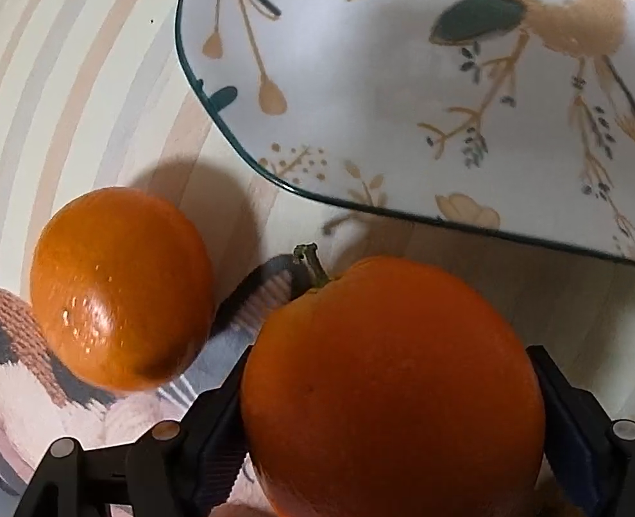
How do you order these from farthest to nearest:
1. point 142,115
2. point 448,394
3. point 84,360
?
1. point 142,115
2. point 84,360
3. point 448,394

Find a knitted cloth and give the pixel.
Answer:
[0,354]

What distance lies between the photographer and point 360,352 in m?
0.074

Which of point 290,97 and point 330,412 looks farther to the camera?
point 290,97

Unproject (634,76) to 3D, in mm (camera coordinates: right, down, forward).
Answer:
(96, -58, 84)

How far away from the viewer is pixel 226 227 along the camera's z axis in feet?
0.365

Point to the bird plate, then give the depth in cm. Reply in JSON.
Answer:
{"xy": [327, 33], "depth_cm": 9.5}

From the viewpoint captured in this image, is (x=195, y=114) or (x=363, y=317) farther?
(x=195, y=114)

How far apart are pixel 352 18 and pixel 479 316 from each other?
0.084 m

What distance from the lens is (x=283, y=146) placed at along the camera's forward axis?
3.80 inches

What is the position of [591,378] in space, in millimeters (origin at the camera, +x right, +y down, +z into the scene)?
(89, 42, 103)

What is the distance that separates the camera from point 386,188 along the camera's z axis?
0.092m

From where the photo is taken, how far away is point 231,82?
0.320 ft

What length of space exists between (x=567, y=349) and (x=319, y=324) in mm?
82

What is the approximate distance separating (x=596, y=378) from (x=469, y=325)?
2.79 inches

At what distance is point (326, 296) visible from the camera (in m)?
0.086

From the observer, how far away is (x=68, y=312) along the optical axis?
87mm

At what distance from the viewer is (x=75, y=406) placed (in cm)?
12.7

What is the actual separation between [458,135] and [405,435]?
0.073 meters

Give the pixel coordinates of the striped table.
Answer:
[38,20]
